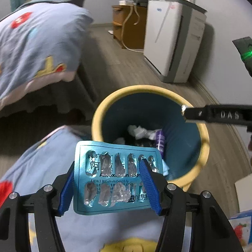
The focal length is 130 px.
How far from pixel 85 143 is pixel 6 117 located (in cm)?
82.8

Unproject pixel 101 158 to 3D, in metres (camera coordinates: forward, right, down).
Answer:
(0.107, -0.021, 0.028)

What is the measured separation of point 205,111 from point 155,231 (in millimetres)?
202

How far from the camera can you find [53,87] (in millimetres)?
343

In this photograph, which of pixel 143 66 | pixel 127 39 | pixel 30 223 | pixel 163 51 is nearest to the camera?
pixel 30 223

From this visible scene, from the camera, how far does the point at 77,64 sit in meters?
0.238

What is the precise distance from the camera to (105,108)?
0.885ft

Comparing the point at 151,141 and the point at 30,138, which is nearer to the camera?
the point at 151,141

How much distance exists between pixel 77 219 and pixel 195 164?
24.3 cm

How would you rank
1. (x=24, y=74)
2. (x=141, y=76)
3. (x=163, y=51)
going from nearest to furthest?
(x=24, y=74) < (x=163, y=51) < (x=141, y=76)

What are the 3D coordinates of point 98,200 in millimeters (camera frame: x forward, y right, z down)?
(93, -22, 63)

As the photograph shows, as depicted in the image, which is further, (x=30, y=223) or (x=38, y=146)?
(x=38, y=146)

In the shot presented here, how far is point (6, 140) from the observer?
1.474ft

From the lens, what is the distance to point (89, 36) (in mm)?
1504

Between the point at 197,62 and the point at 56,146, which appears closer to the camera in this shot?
the point at 56,146

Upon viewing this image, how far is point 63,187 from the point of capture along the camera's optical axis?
0.071 m

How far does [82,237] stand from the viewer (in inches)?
5.58

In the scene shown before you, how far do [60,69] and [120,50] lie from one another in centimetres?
113.2

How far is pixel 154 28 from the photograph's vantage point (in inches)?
26.73

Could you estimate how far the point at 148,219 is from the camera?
172 mm

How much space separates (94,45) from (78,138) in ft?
4.388

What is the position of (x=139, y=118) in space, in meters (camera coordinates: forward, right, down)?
(0.396, 0.043, -0.025)
